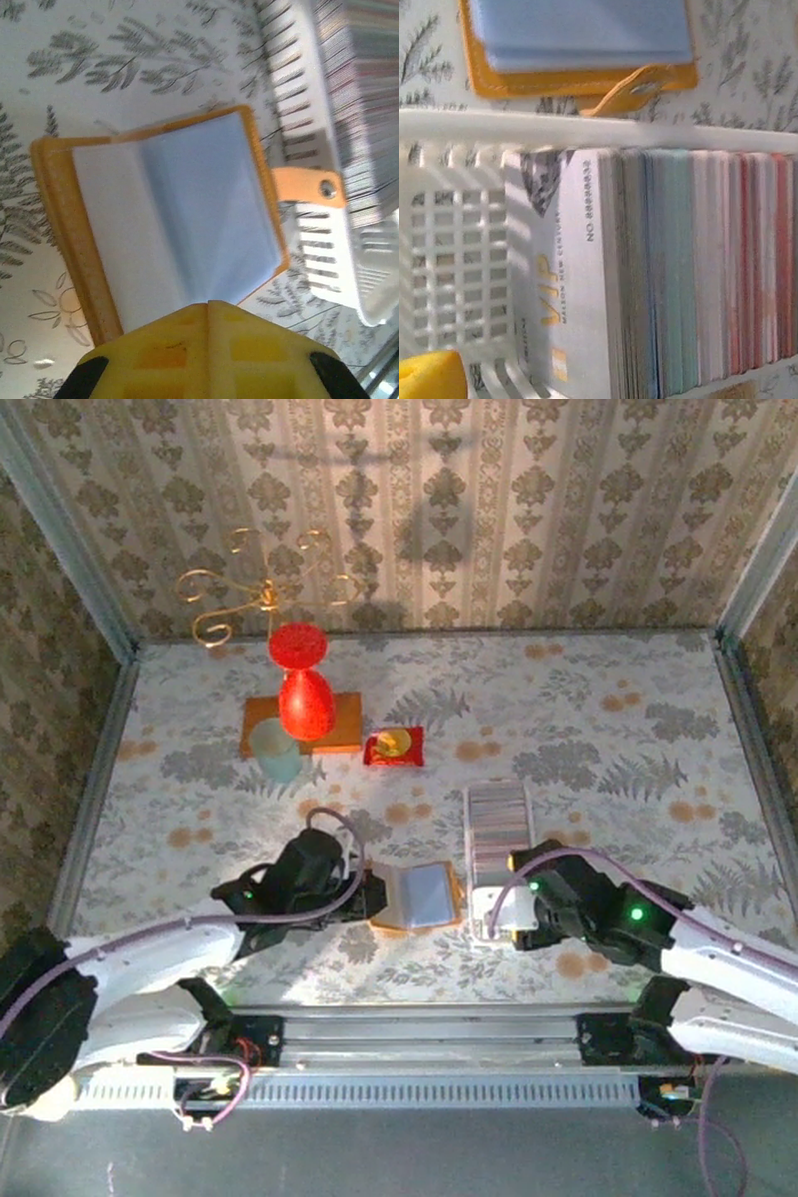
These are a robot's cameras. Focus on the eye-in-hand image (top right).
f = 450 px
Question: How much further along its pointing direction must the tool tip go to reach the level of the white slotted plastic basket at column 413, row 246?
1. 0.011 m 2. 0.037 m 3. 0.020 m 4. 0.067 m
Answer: 4

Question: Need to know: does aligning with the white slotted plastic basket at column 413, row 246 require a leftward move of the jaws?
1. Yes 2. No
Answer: 1

